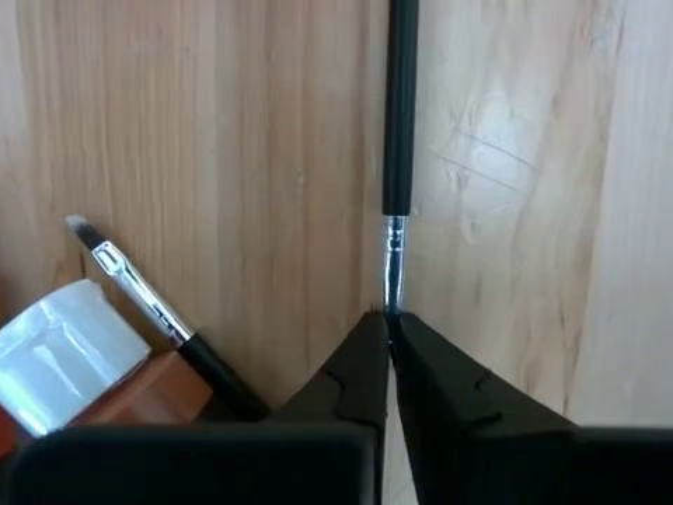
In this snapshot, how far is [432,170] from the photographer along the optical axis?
0.297 ft

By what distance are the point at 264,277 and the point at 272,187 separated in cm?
1.9

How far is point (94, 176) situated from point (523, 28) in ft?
0.294

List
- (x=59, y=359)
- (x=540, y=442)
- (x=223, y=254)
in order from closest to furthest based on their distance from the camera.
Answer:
(x=540, y=442)
(x=59, y=359)
(x=223, y=254)

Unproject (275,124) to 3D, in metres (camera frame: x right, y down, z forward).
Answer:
(-0.012, -0.025, 0.091)

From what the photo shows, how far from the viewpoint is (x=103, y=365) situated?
79mm

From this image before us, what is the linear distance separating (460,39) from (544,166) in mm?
29

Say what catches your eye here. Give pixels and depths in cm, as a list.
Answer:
- thin black-handled brush (396, 140): 8.8 cm
- brown bottle (76, 372): 7.7 cm

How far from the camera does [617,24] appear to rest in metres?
0.082

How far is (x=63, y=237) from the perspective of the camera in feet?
0.324

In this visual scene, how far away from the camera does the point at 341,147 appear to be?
0.298ft

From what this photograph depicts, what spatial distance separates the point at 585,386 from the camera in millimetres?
98

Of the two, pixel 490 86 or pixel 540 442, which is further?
pixel 490 86

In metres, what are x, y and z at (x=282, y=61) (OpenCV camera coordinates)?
(-0.010, -0.037, 0.088)

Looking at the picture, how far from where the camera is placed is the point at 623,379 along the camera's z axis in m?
0.097

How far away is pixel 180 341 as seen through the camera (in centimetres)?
9.6

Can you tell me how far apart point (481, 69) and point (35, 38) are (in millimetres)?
87

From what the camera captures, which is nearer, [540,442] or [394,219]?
[540,442]
